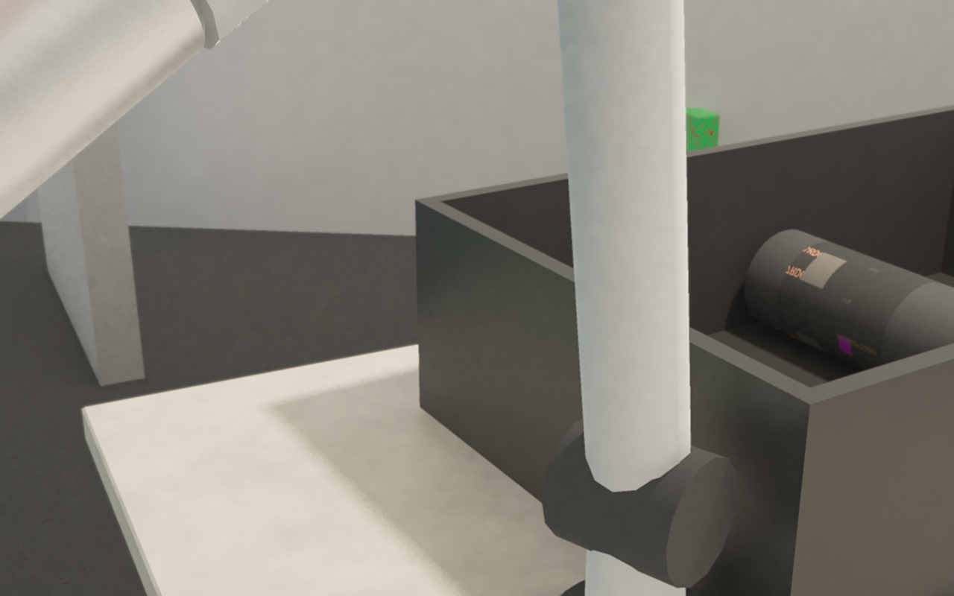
<question>What's the depth to point (x=747, y=145), in feet? No need to be exact.</question>
<answer>4</answer>
<question>How do point (x=410, y=311) and point (x=772, y=266) compare, which is closer to the camera?</question>
<answer>point (x=772, y=266)</answer>
<question>How far does point (x=731, y=139) lie from the point of view of this shot, in feet? No need to be exact.</question>
<answer>11</answer>
<question>Is point (x=2, y=332) less than 7 feet out from the lens?</question>
<answer>no</answer>
